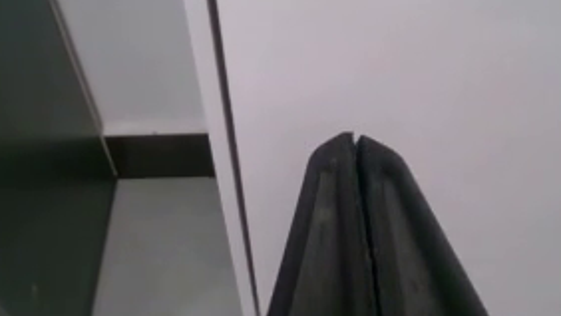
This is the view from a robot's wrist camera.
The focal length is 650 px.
Question: Please tell me the depth of point (22, 297) as seen from the camera. Tell me briefly.
Answer: Along the camera's viewing axis, point (22, 297) is 44.4 centimetres out.

Question: How far is point (74, 287) located from point (22, 297)? Tell me briefly.
Answer: Between point (74, 287) and point (22, 297), the distance is 9.5 centimetres.

Question: Relative to the camera, is point (156, 173) farther off than point (74, 287)? Answer yes or no.
Answer: Yes.

Question: How far into the scene is point (144, 203), counting from the camera? Tell me briefly.
Answer: From the lens, point (144, 203) is about 64.4 centimetres away.

Question: Is distance camera to point (106, 126) smaller than 90 centimetres? Answer yes or no.
Answer: Yes.

Question: Depth of point (263, 221) from the viewer? Tell me briefly.
Answer: In camera coordinates, point (263, 221) has a depth of 34.0 centimetres.

